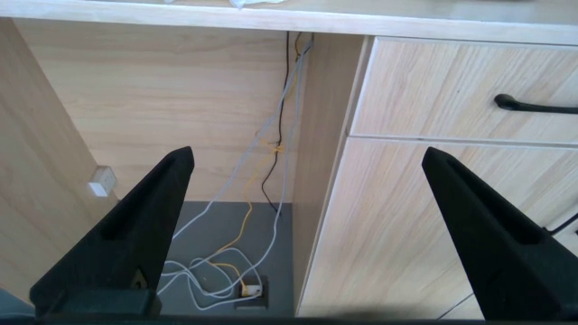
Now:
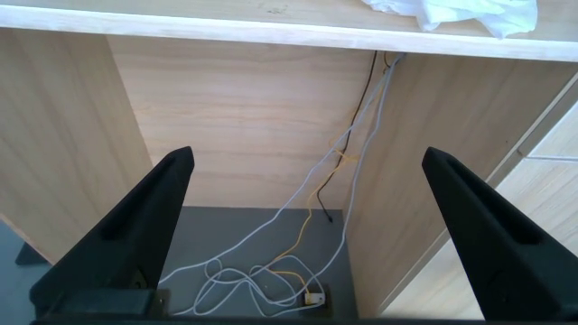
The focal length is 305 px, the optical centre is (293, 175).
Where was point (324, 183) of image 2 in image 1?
[267, 176]
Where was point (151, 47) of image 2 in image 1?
[66, 38]
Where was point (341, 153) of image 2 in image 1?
[276, 145]
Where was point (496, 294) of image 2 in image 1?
on the gripper
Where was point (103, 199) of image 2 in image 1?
[17, 188]
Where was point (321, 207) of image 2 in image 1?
[267, 200]
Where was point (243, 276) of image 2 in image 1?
[182, 268]
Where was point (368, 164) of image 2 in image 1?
[300, 156]
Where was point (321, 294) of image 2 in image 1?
[259, 286]
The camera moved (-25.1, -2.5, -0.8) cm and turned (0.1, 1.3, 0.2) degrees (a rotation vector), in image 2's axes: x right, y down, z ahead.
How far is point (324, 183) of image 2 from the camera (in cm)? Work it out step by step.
Match in image 1: (267, 176)
Lens distortion: small
Corrected for the turn = (267, 176) rotated by (-0.1, -1.3, -0.2) degrees = (260, 177)
Parallax in x = 260 - 324 = -64 px
Pixels from centre = 260 - 293 = -33 px
Depth = (focal length × move right - pixels from centre × move ahead) / parallax = (305 × (-25.1) - (-33) × (-0.8)) / (-64) = (-7655.5 - 26.4) / (-64) = -7681.9 / (-64) = 120.0 cm
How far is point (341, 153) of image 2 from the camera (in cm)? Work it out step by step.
Match in image 1: (276, 145)
Lens distortion: small
Corrected for the turn = (276, 145) rotated by (-0.1, -1.3, -0.2) degrees = (269, 146)
Parallax in x = 269 - 341 = -72 px
Pixels from centre = 269 - 293 = -24 px
Depth = (focal length × move right - pixels from centre × move ahead) / parallax = (305 × (-25.1) - (-24) × (-0.8)) / (-72) = (-7655.5 - 19.2) / (-72) = -7674.7 / (-72) = 106.6 cm
